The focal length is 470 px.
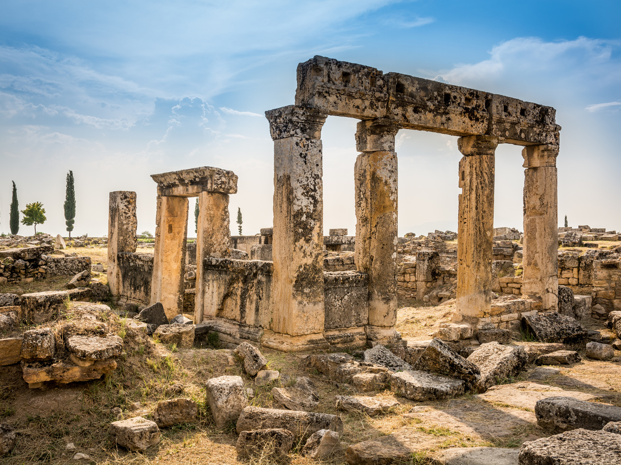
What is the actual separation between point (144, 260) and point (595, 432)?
974 centimetres

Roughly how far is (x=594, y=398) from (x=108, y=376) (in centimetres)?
561

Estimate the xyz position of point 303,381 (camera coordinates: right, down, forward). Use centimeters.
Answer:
(-9, 191, 602)

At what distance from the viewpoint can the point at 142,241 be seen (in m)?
29.3

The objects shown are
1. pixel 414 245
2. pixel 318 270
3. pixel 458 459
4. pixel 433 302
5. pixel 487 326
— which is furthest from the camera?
pixel 414 245

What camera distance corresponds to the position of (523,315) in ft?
31.3

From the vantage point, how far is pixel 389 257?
8.14 metres

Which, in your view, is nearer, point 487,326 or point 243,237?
point 487,326

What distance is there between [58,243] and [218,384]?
1820cm

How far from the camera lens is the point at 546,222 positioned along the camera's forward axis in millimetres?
10167

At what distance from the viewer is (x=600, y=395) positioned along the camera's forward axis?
5696 mm

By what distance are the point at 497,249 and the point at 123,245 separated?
11.9m

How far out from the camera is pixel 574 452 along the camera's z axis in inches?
127

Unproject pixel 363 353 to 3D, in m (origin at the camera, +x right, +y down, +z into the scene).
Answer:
(0.84, 1.92, 7.42)

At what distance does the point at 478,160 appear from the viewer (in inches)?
357

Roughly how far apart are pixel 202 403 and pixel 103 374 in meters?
1.09

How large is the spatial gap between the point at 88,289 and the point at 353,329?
6.70 meters

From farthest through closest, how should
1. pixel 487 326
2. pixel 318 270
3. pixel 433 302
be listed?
pixel 433 302
pixel 487 326
pixel 318 270

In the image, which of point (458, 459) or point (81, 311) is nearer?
point (458, 459)

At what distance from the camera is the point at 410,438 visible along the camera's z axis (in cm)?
445

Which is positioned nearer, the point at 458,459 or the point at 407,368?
the point at 458,459

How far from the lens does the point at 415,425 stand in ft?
15.9

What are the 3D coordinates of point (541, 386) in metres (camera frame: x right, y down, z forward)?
(3.10, 2.07, 6.21)
